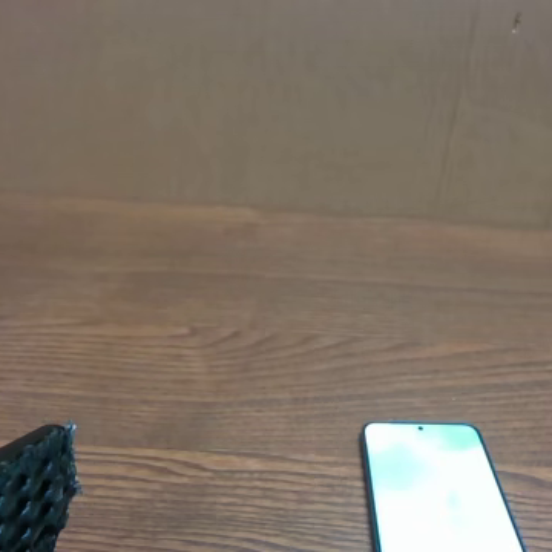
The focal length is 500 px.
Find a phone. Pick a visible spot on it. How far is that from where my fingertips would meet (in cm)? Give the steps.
Where the fingertips would meet: pixel (310, 453), depth: about 9.5 cm
Phone: pixel (439, 506), depth: about 27.4 cm
Ahead = object depth - fingertip depth = 27.4 - 9.5 = 17.9 cm
Right of the fingertips: about 7.0 cm
Down from the fingertips: about 9.3 cm
Distance = sqrt(ahead^2 + right^2 + down^2) = sqrt(17.9^2 + 7.0^2 + 9.3^2) = 21.4 cm
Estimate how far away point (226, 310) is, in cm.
42.7
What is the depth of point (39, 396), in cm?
32.8
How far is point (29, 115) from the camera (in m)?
0.574
